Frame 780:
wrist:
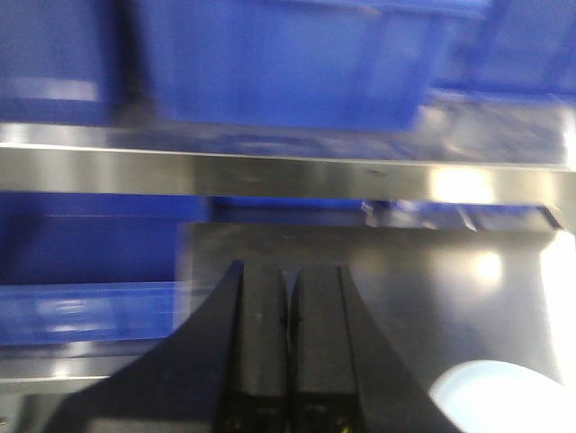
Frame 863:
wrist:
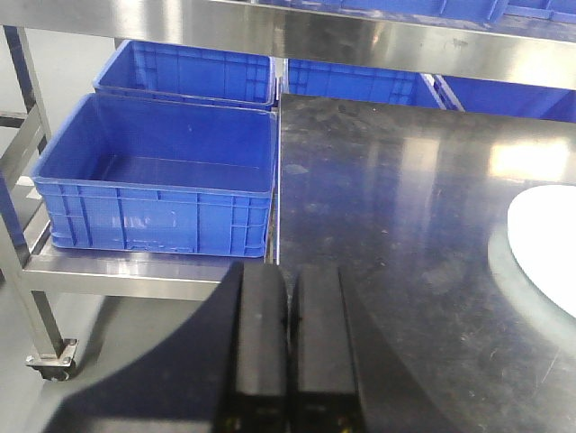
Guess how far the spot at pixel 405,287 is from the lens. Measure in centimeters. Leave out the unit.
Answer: 32.5
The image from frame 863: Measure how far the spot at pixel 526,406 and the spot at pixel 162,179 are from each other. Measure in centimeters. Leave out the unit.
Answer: 93.4
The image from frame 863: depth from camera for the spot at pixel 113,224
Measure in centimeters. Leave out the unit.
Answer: 83.3
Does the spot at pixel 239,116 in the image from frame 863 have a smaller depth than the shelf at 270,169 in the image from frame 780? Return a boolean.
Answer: false
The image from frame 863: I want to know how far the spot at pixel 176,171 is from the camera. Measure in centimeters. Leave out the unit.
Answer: 110.4
